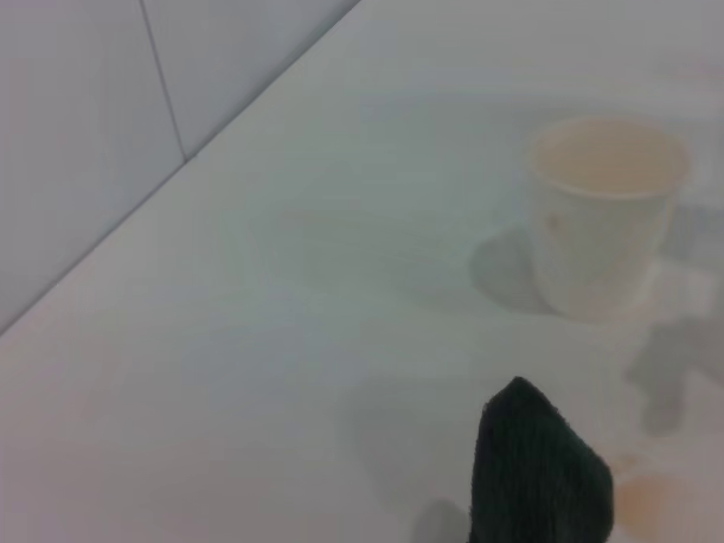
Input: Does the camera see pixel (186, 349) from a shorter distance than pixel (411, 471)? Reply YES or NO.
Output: NO.
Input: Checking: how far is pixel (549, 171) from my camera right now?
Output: Approx. 34.8 centimetres.
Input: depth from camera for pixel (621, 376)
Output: Approx. 33.7 centimetres.
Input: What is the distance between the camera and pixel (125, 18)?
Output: Approx. 42.7 centimetres.
